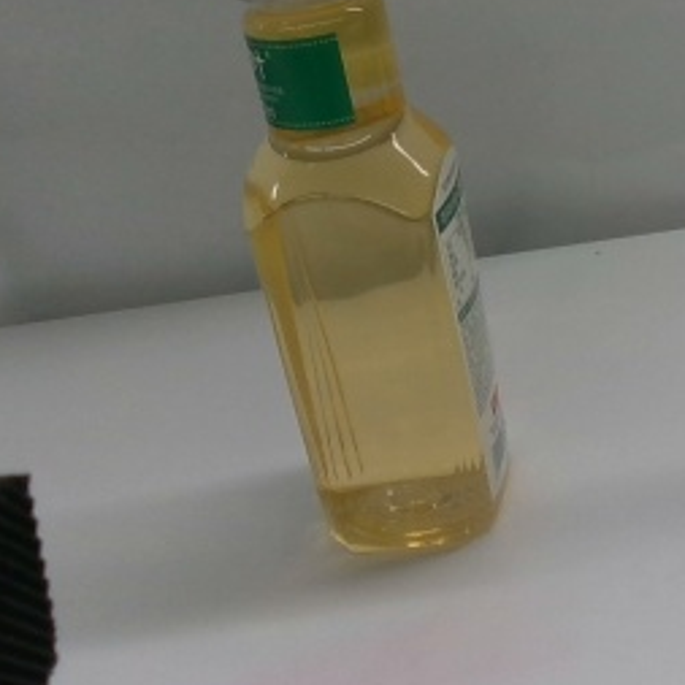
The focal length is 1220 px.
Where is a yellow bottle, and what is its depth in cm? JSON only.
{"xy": [366, 242], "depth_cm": 33.7}
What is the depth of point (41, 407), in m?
0.519
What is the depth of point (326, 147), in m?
0.328
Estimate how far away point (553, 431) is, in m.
0.449
